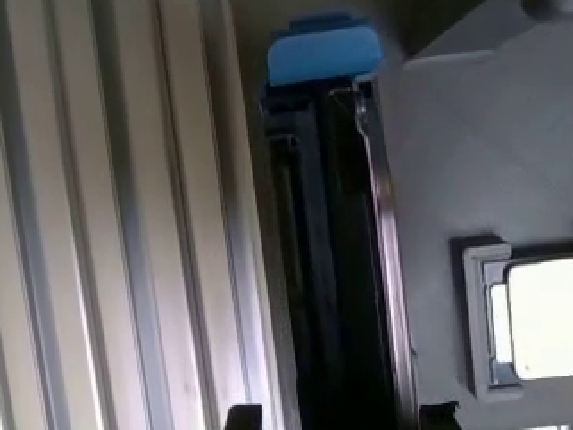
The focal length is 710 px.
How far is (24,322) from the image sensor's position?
0.902ft

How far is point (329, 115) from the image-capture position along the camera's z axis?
111 millimetres

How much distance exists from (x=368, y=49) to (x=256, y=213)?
0.561ft

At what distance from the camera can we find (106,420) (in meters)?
0.279

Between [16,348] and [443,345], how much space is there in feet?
0.546

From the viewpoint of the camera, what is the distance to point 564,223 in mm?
271

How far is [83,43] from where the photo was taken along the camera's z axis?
0.265 meters

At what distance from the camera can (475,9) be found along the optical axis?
0.554 ft

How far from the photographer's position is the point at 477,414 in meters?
0.277

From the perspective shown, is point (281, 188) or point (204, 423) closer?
point (281, 188)

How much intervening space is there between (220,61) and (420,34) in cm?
7.4

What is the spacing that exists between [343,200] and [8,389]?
0.215 meters

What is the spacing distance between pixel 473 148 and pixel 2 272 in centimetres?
18.7

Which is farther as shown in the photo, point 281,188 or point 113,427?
point 113,427

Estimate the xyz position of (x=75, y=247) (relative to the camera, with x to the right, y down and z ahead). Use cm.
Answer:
(-8.1, 1.2, 27.2)

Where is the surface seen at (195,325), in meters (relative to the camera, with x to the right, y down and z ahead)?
(-0.036, 0.043, 0.276)

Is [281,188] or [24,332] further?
[24,332]

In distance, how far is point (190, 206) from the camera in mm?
272

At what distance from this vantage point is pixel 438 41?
0.733 ft

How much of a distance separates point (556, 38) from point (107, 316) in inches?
7.94

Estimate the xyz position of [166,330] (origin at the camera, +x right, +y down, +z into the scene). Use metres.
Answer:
(-0.047, 0.045, 0.277)
